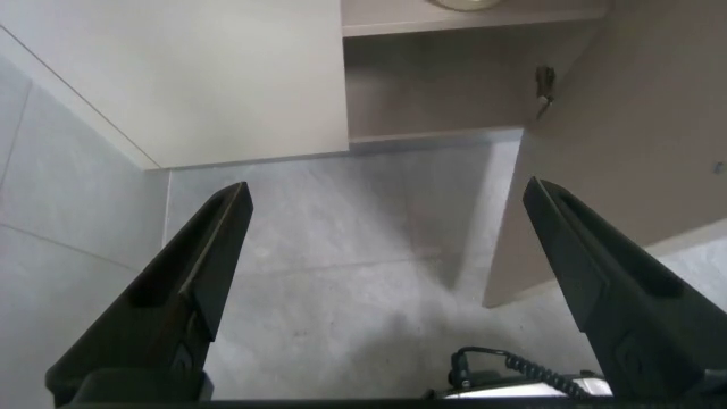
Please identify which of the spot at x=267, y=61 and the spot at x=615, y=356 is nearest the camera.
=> spot at x=615, y=356
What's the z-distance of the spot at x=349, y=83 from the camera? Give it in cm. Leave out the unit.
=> 78.2
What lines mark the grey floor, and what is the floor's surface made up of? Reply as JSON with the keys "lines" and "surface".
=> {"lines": "thin straight seams", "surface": "large grey tiles"}
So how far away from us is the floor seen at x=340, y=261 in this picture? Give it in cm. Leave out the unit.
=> 79.8
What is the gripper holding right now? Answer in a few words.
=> Nothing, it's empty.
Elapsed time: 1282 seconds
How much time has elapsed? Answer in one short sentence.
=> 1282 seconds have elapsed.
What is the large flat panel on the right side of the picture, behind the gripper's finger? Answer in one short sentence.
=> It is an open cabinet door.
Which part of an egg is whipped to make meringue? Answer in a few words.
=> The egg white.
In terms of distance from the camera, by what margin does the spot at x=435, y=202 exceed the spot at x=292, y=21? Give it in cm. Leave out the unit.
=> 38.2
